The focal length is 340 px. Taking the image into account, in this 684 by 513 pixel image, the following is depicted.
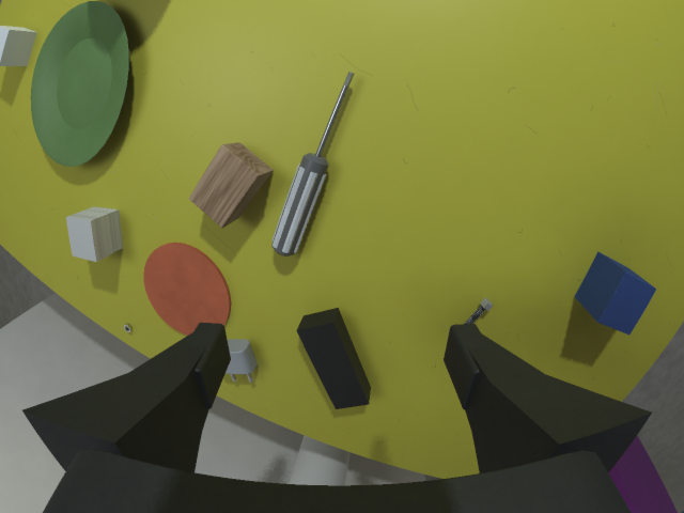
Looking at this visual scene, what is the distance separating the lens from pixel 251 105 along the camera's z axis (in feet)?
0.752

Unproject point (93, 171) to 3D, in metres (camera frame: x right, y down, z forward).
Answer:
(-0.247, -0.085, 0.267)

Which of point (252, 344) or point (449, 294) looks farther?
point (252, 344)

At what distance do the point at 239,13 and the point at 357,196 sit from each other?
17.1 cm

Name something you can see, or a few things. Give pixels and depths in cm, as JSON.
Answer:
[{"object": "cube", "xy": [613, 294], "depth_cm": 19.4}, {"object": "bolt", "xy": [483, 307], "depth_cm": 25.1}, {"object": "block", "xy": [230, 183], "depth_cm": 22.1}, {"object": "plug", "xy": [241, 358], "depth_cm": 28.8}, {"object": "screwdriver", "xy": [305, 190], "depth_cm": 22.7}, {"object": "coaster", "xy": [186, 288], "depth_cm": 29.1}]

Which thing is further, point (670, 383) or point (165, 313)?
point (670, 383)

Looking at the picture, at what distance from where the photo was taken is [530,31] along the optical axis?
0.180m

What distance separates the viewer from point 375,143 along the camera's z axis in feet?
0.749

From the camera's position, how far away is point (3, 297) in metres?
1.432

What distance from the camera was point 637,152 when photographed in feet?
0.634

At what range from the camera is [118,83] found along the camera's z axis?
221 millimetres

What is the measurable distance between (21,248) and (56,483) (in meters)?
0.366

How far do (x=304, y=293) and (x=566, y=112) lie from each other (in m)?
0.254

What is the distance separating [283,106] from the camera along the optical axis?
22.7cm

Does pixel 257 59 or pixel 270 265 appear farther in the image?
pixel 270 265

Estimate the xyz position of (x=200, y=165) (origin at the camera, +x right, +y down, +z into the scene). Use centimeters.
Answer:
(-11.4, -7.4, 25.1)

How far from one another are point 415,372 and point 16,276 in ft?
7.234

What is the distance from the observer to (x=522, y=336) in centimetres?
26.5
